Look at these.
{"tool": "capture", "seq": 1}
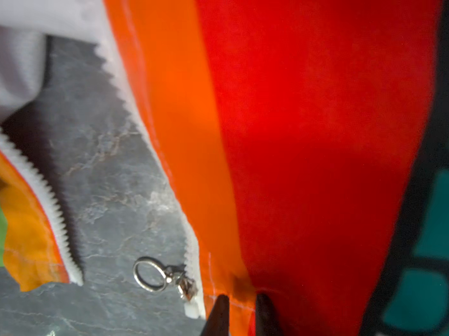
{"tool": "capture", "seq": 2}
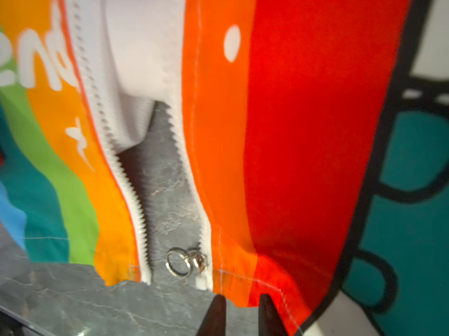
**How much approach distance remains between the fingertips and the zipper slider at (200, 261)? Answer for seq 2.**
4.1 centimetres

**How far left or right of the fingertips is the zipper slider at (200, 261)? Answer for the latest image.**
Left: 2.4 centimetres

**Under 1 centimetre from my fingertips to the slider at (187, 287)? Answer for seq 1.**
No

